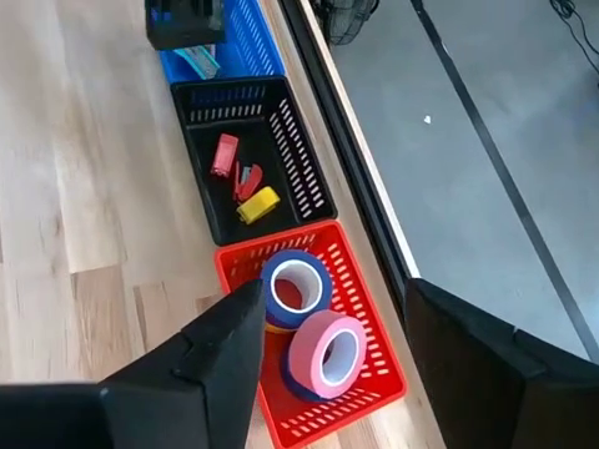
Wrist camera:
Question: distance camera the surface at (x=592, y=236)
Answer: ~72.3 inches

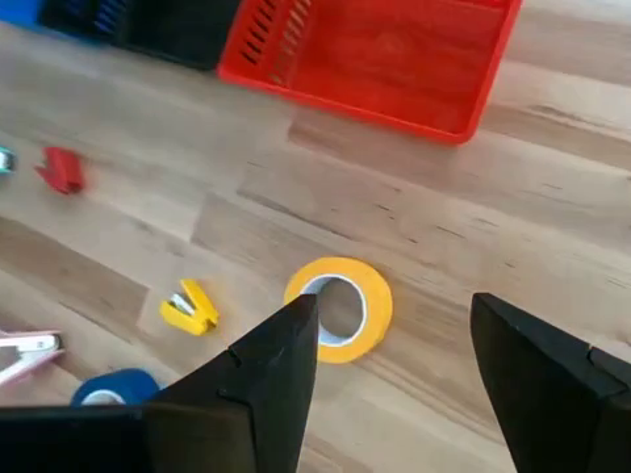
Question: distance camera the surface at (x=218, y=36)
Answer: ~12.4 inches

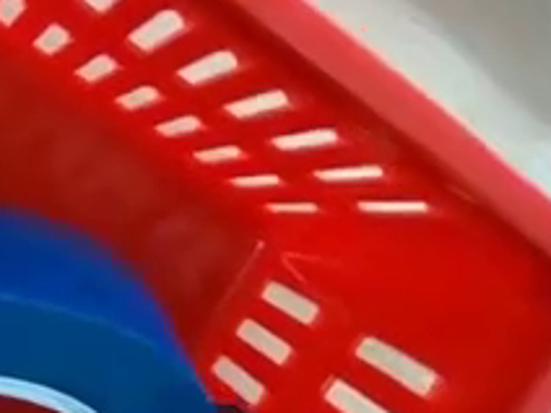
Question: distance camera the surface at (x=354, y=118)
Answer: ~3.4 inches

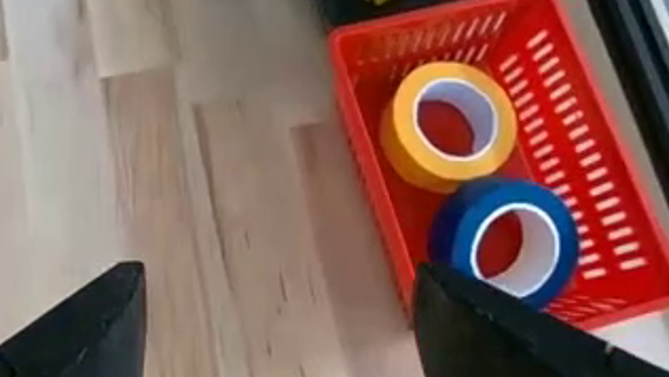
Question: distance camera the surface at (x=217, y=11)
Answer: ~14.3 inches

